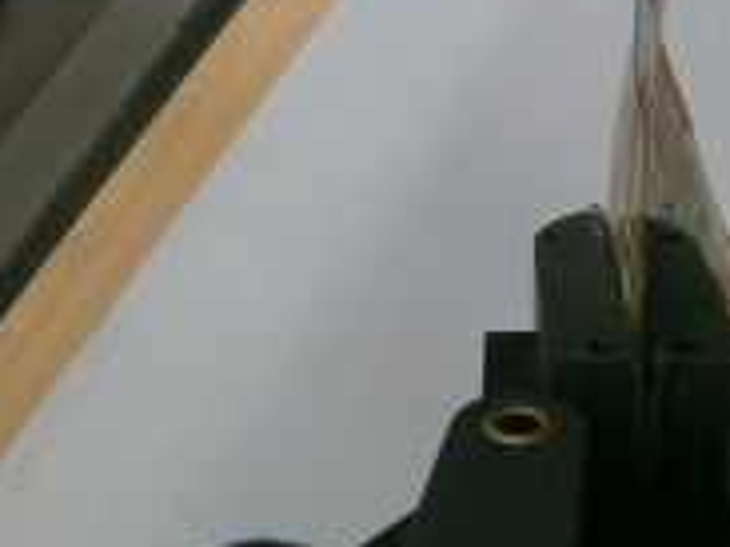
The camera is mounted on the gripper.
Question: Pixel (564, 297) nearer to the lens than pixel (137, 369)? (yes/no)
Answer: yes

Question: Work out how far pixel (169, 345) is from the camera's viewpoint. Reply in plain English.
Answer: Measured from the camera, pixel (169, 345) is 0.438 m away.

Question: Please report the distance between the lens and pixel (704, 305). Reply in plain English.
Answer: In camera coordinates, pixel (704, 305) has a depth of 0.087 m.

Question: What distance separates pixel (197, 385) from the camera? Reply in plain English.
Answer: Pixel (197, 385) lies at roughly 0.421 m from the camera.

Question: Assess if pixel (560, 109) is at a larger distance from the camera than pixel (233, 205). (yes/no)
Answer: no

